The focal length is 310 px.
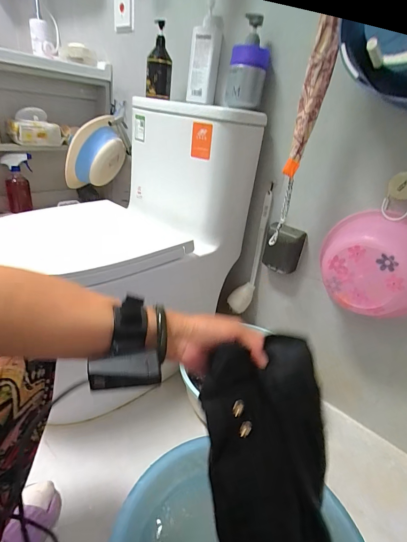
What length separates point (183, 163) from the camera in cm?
86.2

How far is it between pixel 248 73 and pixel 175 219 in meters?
0.44

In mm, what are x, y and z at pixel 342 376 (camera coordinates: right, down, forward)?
(416, 318, 933)

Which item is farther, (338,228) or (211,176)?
(211,176)

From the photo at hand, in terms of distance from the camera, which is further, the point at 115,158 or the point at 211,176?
the point at 115,158

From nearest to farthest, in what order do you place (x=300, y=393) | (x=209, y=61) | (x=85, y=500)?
(x=300, y=393), (x=85, y=500), (x=209, y=61)

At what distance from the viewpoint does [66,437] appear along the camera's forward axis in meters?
0.76

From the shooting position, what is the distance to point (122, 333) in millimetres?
326

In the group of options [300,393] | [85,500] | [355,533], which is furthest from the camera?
[85,500]

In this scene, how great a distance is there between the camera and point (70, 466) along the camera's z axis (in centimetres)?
70.2

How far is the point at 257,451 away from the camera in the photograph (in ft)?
1.16

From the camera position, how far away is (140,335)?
335mm

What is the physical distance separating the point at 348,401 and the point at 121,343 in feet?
2.75

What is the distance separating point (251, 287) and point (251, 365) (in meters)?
0.63

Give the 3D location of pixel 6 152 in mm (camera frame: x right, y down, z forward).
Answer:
(-658, -396, 1042)

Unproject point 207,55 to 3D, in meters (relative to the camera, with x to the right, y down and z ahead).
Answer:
(0.011, -0.583, 0.842)

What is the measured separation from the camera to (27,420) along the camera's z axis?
39.6cm

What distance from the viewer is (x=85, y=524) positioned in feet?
2.02

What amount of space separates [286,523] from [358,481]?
0.54 m

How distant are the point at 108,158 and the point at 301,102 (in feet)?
2.41

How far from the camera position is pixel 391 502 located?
718mm

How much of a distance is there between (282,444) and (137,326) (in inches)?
8.39

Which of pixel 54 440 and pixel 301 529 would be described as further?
pixel 54 440
